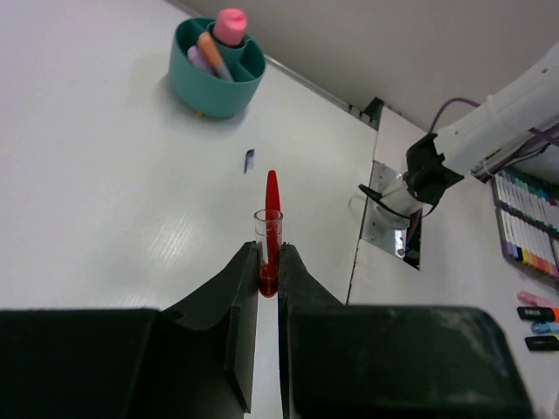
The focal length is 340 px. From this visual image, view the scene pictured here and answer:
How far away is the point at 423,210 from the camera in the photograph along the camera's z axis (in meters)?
0.697

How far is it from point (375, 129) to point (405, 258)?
32.4 centimetres

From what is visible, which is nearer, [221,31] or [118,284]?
[118,284]

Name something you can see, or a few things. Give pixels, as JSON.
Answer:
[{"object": "small red cap", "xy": [272, 196]}]

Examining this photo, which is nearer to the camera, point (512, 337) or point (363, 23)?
point (512, 337)

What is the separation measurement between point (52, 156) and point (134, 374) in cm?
50.4

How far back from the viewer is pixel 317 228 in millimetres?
562

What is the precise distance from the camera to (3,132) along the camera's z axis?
428mm

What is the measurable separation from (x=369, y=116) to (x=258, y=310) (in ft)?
1.894

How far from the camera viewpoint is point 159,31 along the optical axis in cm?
63.8

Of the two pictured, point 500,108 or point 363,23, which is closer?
point 500,108

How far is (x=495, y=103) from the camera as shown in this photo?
0.444 metres

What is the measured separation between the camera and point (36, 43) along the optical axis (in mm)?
513

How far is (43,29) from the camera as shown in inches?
20.87

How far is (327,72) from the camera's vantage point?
2.678ft

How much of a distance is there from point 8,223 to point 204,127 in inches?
11.86

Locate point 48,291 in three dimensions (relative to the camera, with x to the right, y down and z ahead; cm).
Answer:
(-25.3, 8.8, 36.6)

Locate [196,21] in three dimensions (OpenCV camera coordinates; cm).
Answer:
(-13.8, -30.3, 54.6)
